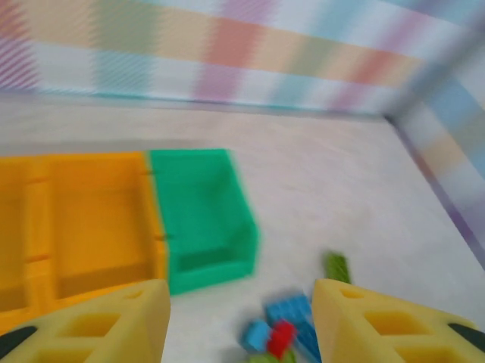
Operator: If pixels are streamed from the bottom row upward, does the small red lego @ 283,333 arrive before the small green brick @ 336,268?
Robot: Yes
Operator: Would the NumPy slice img[:, img.shape[1] // 2:] include the small green brick @ 336,268?
Robot: Yes
Operator: Suppose a toy car drives from the small green brick @ 336,268 straight to the photo's right side. Does it have to cross the middle of the photo?
Robot: No
